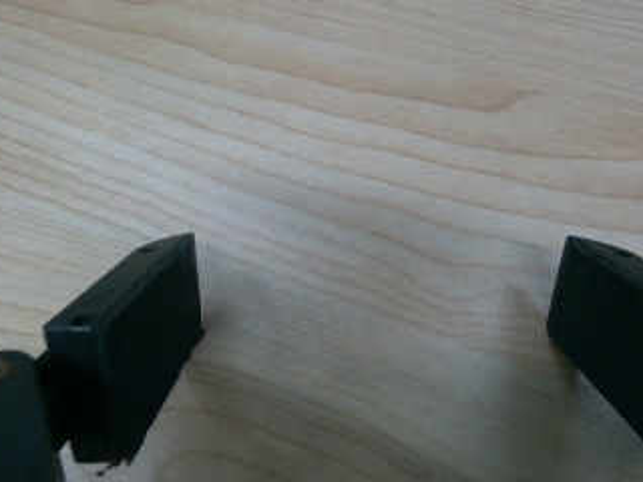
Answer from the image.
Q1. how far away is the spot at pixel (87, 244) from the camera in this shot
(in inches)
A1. It's 4.5 in away.

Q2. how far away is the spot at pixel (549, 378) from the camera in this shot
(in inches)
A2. It's 3.7 in away.

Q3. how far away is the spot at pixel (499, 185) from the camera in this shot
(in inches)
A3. It's 4.7 in away.

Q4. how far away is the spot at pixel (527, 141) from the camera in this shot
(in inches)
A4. It's 4.9 in away.

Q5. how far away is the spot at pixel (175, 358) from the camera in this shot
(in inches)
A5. It's 3.2 in away.

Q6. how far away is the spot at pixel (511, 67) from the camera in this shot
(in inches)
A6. It's 5.5 in away.

